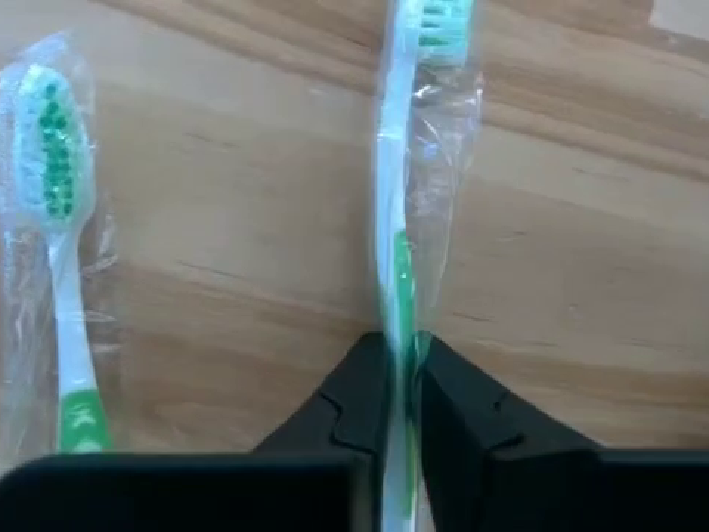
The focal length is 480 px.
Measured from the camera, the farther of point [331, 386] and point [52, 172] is point [52, 172].
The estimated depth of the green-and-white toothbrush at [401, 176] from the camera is 105 mm.
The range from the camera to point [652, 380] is 118 mm.
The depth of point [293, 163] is 107 mm.
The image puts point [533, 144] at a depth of 111 mm.
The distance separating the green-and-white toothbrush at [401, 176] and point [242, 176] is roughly 35 mm.
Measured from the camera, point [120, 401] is 108 mm away.
